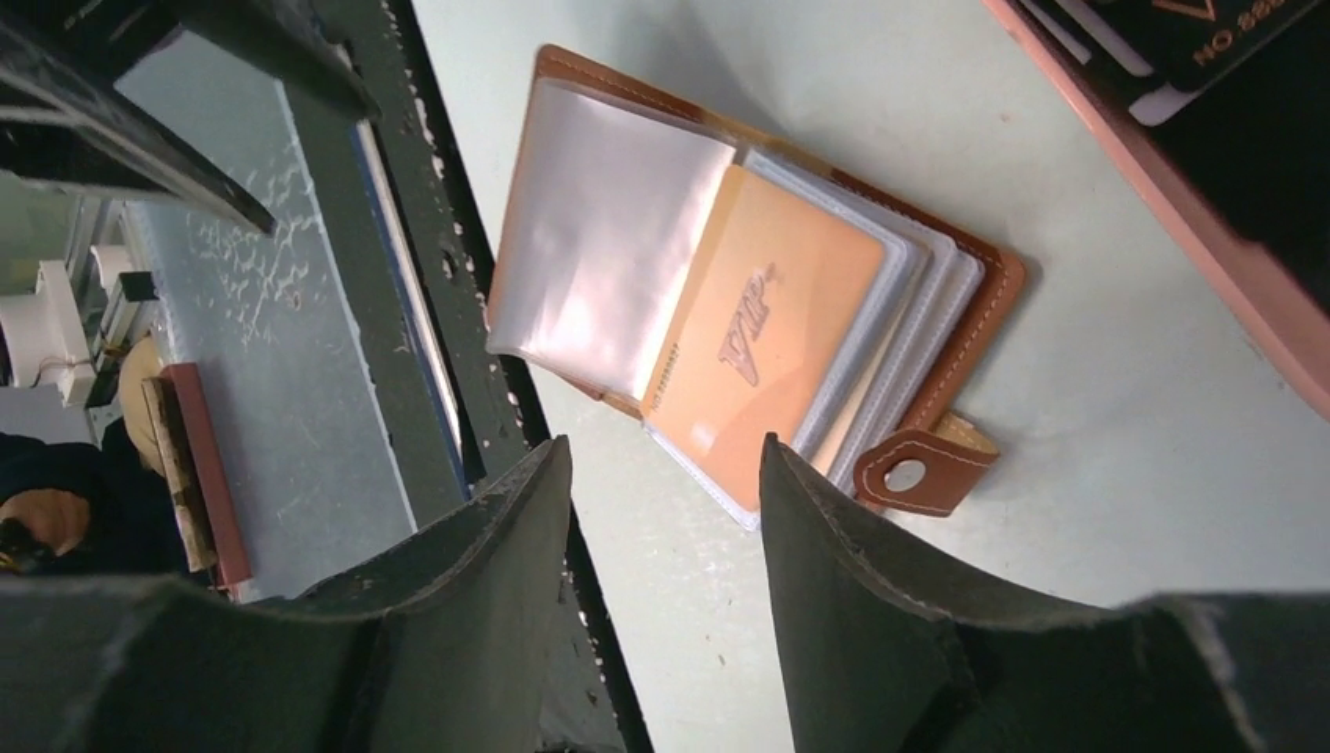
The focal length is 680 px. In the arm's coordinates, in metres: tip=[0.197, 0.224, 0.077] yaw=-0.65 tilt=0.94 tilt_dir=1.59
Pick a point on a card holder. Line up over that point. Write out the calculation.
Card holder: at (940, 454)
Spot straight below the gripper: (777, 412)
Offset right in the image ≈ 0.046 m
Offset up in the image ≈ -0.001 m
Image right, in the arm's axes = (cos(yaw), sin(yaw)) = (cos(-0.65), sin(-0.65)) = (0.796, -0.605)
Image up, in the arm's axes = (-sin(yaw), cos(yaw)) = (0.605, 0.796)
Move = offset right * image right + offset up * image up = 0.046 * (0.796, -0.605) + (-0.001) * (0.605, 0.796) = (0.036, -0.029) m
New position = tip + move = (0.197, 0.224) + (0.036, -0.029) = (0.233, 0.195) m
Length of the move = sqrt(0.036^2 + (-0.029)^2) = 0.046 m
Lined up before the move (within 0.02 m)? 0.046 >= 0.02, so no
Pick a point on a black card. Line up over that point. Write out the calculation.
Black card: at (1194, 35)
Spot straight below the gripper: (777, 412)
Offset right in the image ≈ 0.080 m
Offset up in the image ≈ 0.083 m
Image right, in the arm's axes = (cos(yaw), sin(yaw)) = (cos(-0.65), sin(-0.65)) = (0.796, -0.605)
Image up, in the arm's axes = (-sin(yaw), cos(yaw)) = (0.605, 0.796)
Move = offset right * image right + offset up * image up = 0.080 * (0.796, -0.605) + 0.083 * (0.605, 0.796) = (0.114, 0.018) m
New position = tip + move = (0.197, 0.224) + (0.114, 0.018) = (0.311, 0.242) m
Length of the move = sqrt(0.114^2 + 0.018^2) = 0.115 m
Lined up before the move (within 0.02 m)? 0.115 >= 0.02, so no
